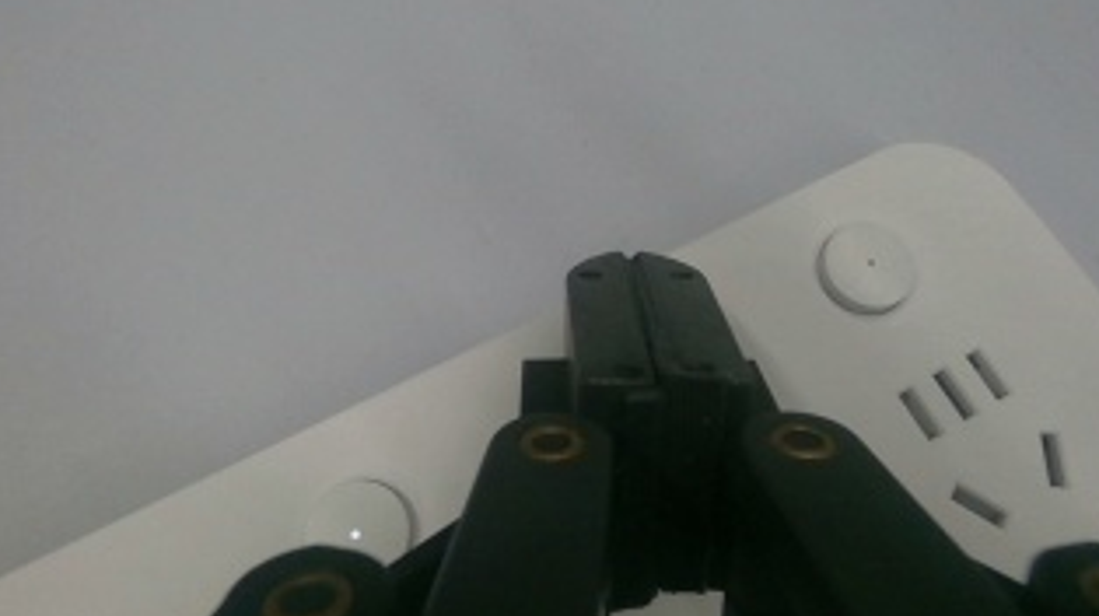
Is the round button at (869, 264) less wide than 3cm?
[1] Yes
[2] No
[1] Yes
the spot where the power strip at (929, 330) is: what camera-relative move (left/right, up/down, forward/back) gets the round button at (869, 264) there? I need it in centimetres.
Right 0.8cm / down 1.0cm / back 0.3cm
